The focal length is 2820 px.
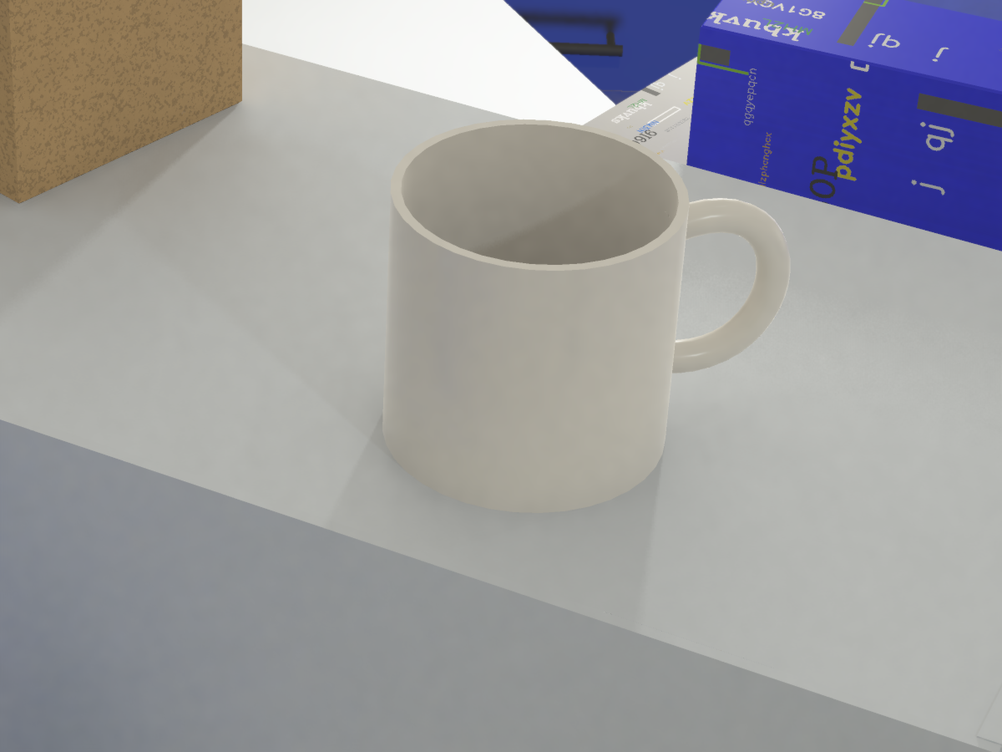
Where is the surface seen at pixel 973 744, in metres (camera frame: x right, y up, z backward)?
(0.122, -0.095, -0.725)

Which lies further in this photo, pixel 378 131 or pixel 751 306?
pixel 378 131

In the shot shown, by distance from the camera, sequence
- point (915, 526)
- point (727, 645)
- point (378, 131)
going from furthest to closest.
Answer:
1. point (378, 131)
2. point (915, 526)
3. point (727, 645)

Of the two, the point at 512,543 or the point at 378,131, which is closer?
the point at 512,543

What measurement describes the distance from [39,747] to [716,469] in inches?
9.31

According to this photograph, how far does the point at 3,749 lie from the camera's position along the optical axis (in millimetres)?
897

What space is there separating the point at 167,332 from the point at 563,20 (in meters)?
1.804

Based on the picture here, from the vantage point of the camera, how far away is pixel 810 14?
3.351ft

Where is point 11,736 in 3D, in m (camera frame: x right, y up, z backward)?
(-0.155, -0.114, -0.892)

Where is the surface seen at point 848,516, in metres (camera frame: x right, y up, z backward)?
(0.099, -0.040, -0.804)

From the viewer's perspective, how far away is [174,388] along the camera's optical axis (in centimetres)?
84.0

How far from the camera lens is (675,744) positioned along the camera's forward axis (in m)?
0.770

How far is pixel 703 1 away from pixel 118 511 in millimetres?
1869

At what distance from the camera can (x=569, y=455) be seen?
31.05 inches

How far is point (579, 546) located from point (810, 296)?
0.517 ft

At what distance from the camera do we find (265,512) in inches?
31.27

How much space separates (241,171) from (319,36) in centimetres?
68.8

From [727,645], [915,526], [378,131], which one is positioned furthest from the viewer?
[378,131]

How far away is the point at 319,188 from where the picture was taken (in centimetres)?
94.3

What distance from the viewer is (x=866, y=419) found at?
846 mm

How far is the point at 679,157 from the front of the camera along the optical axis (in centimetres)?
112.5

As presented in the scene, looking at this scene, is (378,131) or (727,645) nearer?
(727,645)

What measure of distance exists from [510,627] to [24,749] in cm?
19.9
